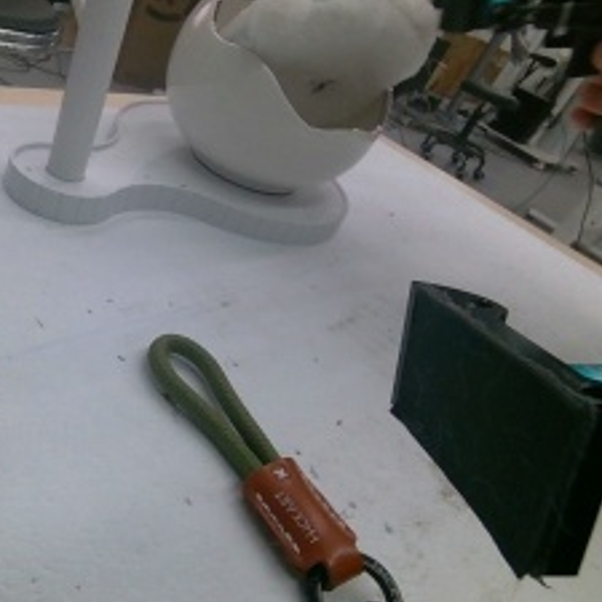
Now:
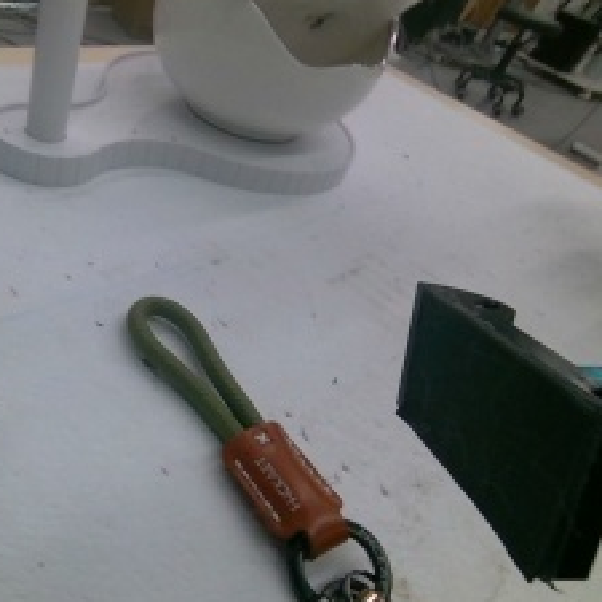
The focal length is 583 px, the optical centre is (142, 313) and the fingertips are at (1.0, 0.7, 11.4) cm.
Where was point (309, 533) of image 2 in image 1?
[327, 564]
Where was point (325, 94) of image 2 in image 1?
[323, 154]
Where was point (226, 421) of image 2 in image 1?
[245, 456]
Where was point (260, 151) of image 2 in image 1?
[262, 201]
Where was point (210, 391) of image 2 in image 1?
[228, 427]
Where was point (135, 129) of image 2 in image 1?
[147, 174]
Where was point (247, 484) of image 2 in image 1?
[267, 516]
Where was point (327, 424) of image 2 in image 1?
[334, 463]
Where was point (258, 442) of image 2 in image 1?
[276, 477]
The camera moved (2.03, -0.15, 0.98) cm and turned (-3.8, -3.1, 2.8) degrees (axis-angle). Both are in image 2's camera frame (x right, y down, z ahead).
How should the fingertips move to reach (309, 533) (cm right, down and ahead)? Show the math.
Match in image 1: (327, 564)
Lens distortion: small
With the camera's turn undone = (327, 564) rotated by (3.8, 3.1, -2.8) degrees = (368, 514)
Parallax in x = 368 − 309 = 59 px
Pixels from centre = 368 − 142 = 226 px
Depth = (focal length × move right − pixels from centre × move ahead) ÷ parallax = (583 × 2.03 − 226 × 0.98) ÷ 59 = (1183.49 − 221.48) ÷ 59 = 962.01 ÷ 59 = 16.3 cm
Right of the camera = (x − centre x) × depth ÷ focal length = (309 − 142) × 16.3 ÷ 583 = 4.7 cm
Down from the camera = (y − centre y) × depth ÷ focal length = (533 − 313) × 16.3 ÷ 583 = 6.2 cm
From the fingertips = (right, down, depth) − fingertips = (4.7, 6.2, 16.3) − (1.0, 0.7, 11.4) = (3.7, 5.5, 4.9) cm
Between the fingers? no
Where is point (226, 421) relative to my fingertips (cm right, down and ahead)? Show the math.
Match in image 1: (245, 456)
Lens distortion: small
With the camera's turn undone = (245, 456) rotated by (3.8, 3.1, -2.8) degrees = (282, 411)
Parallax in x = 282 − 226 = 56 px
Pixels from centre = 282 − 142 = 140 px
Depth = (focal length × move right − pixels from centre × move ahead) ÷ parallax = (583 × 2.03 − 140 × 0.98) ÷ 56 = (1183.49 − 137.2) ÷ 56 = 1046.29 ÷ 56 = 18.7 cm
Right of the camera = (x − centre x) × depth ÷ focal length = (226 − 142) × 18.7 ÷ 583 = 2.7 cm
Down from the camera = (y − centre y) × depth ÷ focal length = (421 − 313) × 18.7 ÷ 583 = 3.5 cm
From the fingertips = (right, down, depth) − fingertips = (2.7, 3.5, 18.7) − (1.0, 0.7, 11.4) = (1.7, 2.8, 7.3) cm
Between the fingers? no
